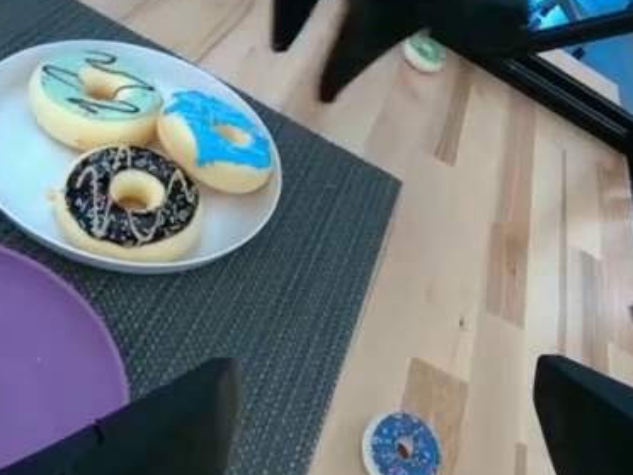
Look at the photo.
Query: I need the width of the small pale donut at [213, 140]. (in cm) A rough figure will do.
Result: About 8 centimetres.
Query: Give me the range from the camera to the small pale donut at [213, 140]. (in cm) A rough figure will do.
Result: I'd say 35 centimetres.
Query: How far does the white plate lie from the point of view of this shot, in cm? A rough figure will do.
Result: 33 centimetres.
